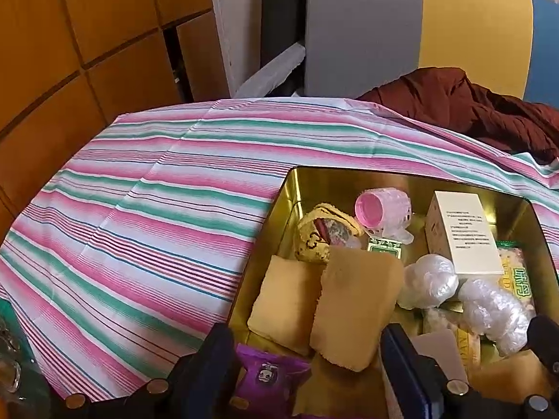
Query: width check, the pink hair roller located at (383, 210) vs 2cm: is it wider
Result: yes
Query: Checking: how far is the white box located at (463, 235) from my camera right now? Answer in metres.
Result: The depth is 0.231m.
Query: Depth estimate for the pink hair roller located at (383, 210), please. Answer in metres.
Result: Estimated at 0.250m.
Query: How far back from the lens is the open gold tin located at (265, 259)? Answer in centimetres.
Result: Its depth is about 25.2cm.
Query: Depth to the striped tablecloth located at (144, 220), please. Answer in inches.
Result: It's 13.4in away.
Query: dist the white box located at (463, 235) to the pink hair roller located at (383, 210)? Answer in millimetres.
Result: I get 74mm.
